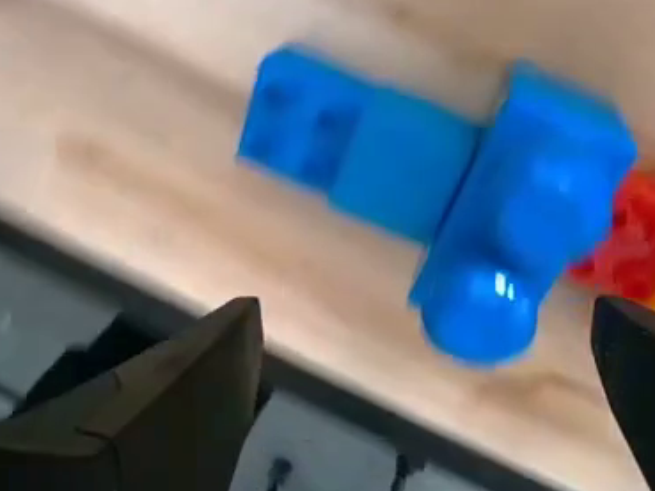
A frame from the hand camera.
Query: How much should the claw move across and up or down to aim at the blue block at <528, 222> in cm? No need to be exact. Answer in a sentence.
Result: To center the blue block at <528, 222> on the tool axis, the gripper moves 2cm right and 1cm up.
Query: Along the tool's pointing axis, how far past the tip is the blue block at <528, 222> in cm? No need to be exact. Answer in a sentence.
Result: Measured along the approach axis, the fingertips are short of the blue block at <528, 222> by 2cm.
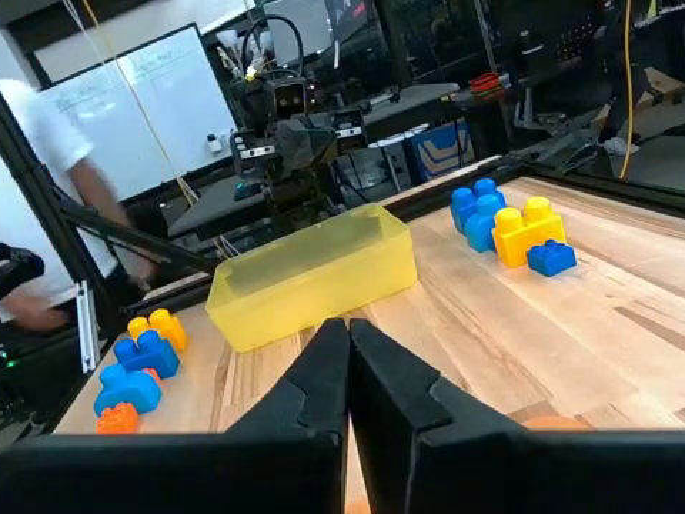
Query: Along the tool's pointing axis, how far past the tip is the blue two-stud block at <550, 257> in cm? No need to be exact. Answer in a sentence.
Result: Measured along the approach axis, the fingertips are short of the blue two-stud block at <550, 257> by 33cm.
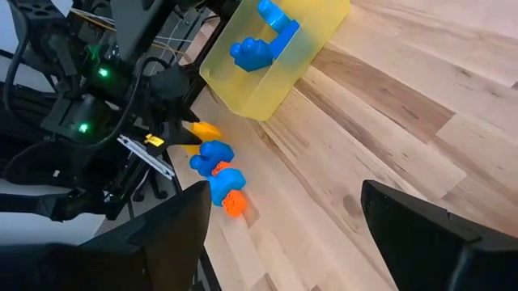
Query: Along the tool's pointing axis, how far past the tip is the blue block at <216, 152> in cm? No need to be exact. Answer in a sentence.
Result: Measured along the approach axis, the fingertips are short of the blue block at <216, 152> by 34cm.
